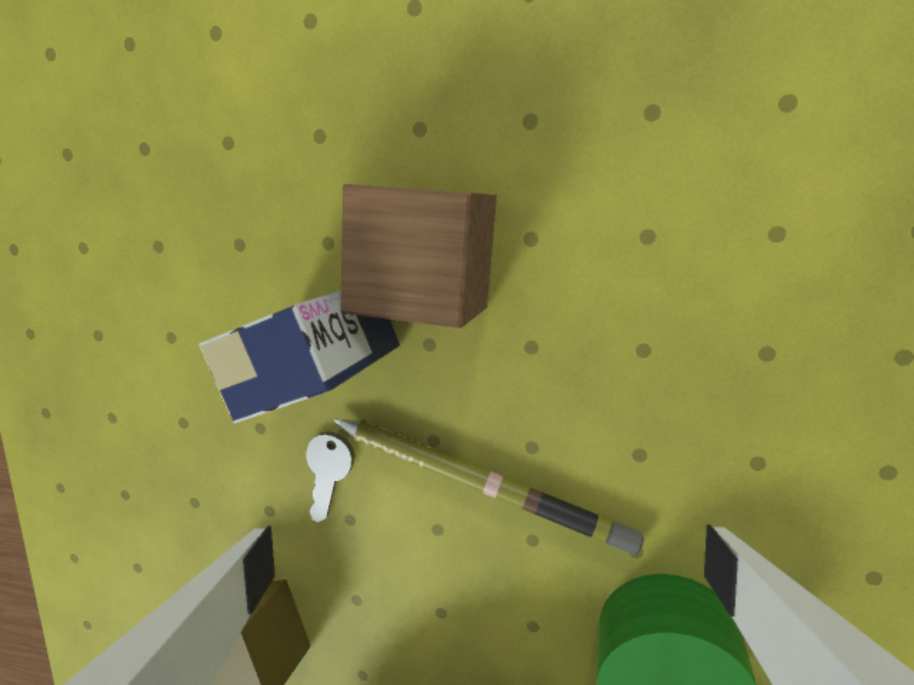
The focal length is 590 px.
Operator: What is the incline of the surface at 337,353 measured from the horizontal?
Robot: ~90 degrees.
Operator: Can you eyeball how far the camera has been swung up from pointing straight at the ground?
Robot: ~20 degrees.
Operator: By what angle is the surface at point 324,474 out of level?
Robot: ~4 degrees.
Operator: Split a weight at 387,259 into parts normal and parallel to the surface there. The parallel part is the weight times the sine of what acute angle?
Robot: ~0 degrees.
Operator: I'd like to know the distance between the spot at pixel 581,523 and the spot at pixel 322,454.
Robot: ~10 centimetres.
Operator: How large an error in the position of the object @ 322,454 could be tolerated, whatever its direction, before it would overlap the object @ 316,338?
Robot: ~2 centimetres.
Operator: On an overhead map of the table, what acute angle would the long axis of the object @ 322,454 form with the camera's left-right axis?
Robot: ~84 degrees.
